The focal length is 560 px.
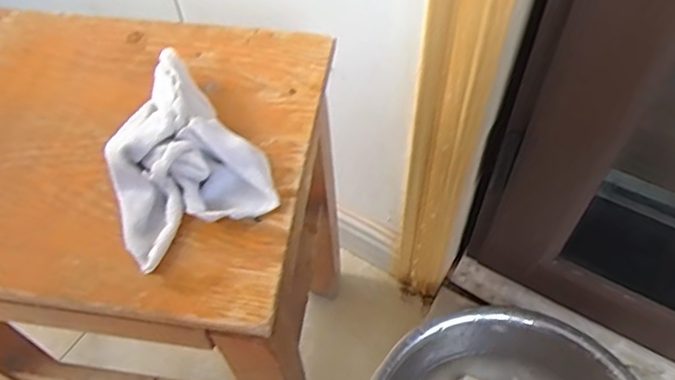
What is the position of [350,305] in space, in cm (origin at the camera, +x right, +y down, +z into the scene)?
(1.9, 16.8, 81.5)

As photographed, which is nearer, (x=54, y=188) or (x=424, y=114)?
(x=54, y=188)

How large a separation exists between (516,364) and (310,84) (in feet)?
1.547

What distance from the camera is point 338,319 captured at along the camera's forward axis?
81.2 centimetres

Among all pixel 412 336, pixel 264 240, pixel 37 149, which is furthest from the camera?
pixel 412 336

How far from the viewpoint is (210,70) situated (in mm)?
428

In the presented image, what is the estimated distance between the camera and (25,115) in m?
0.390

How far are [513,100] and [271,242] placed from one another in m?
0.302

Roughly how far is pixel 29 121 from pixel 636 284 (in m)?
0.621

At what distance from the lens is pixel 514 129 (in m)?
0.541

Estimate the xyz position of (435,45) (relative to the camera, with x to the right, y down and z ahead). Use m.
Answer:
(0.078, -0.115, 0.448)

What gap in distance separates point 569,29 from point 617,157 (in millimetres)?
141

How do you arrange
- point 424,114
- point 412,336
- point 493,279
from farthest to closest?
point 493,279 → point 412,336 → point 424,114

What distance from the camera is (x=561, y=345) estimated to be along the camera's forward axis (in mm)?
675

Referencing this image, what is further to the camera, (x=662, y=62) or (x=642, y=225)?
(x=642, y=225)

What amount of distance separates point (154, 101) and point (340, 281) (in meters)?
0.509

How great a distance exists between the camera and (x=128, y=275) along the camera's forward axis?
0.328 metres

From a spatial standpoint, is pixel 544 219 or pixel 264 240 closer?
pixel 264 240

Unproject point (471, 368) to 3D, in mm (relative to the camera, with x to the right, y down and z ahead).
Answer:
(169, 225, 712)

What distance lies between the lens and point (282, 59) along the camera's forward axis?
42.8 cm

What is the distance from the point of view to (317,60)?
428 millimetres

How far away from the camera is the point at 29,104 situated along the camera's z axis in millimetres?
397

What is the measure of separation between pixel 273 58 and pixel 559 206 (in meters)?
0.341
